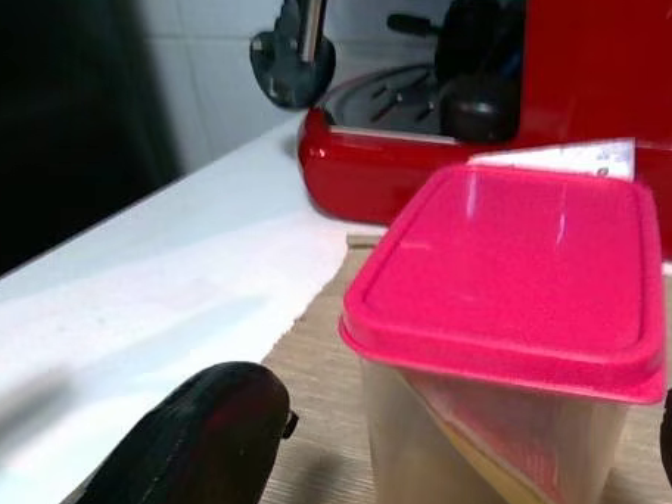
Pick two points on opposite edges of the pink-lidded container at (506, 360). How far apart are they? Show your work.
True size ≈ 5.6 cm
Endpoints: (360, 356), (665, 366)
Size in the image = √((665 − 360)² + (366 − 356)²) = 305 px
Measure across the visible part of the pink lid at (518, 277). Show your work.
True size ≈ 6.1 cm
Endpoints: (371, 259), (662, 295)
Size in the image = √((662 − 371)² + (295 − 259)²) = 293 px
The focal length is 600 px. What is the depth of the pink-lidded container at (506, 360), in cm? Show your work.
Depth = focal length × true size / size in the image = 600 × 5.6 / 305 = 11.0 cm
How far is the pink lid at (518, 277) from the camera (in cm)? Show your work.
Depth = focal length × true size / size in the image = 600 × 6.1 / 293 = 12.5 cm
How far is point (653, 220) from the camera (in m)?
0.150
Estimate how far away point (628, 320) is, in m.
0.112
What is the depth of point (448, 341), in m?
0.108
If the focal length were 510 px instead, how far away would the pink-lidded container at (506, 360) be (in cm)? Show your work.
Depth = focal length × true size / size in the image = 510 × 5.6 / 305 = 9.4 cm
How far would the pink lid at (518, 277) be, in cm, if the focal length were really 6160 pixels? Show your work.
Depth = focal length × true size / size in the image = 6160 × 6.1 / 293 = 128.2 cm
